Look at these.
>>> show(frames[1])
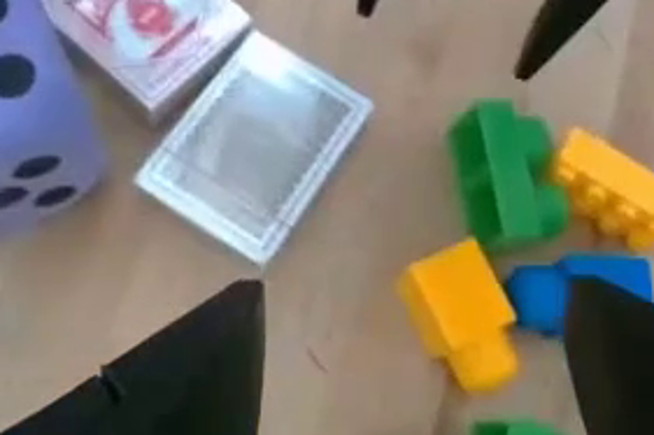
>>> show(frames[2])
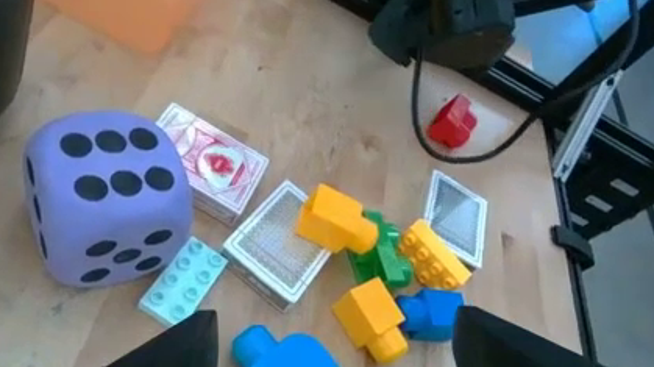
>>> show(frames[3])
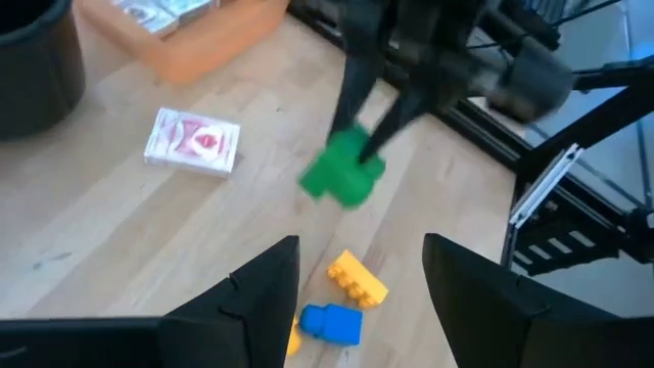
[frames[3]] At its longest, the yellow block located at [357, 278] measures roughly 0.065 meters.
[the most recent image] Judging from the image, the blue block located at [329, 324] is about 0.062 meters long.
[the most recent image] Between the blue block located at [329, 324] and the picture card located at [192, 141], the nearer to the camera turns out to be the blue block.
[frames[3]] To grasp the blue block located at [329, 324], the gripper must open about 0.034 meters.
